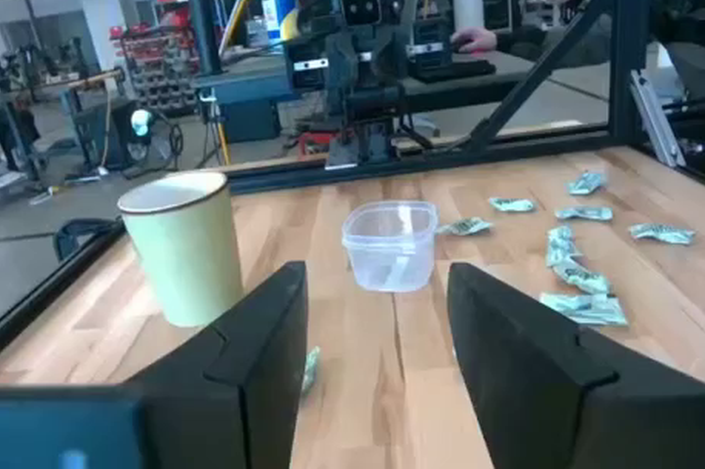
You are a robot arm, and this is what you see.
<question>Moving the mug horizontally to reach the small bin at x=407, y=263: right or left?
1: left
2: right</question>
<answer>2</answer>
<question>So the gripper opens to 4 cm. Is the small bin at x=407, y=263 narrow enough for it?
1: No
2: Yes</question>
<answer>1</answer>
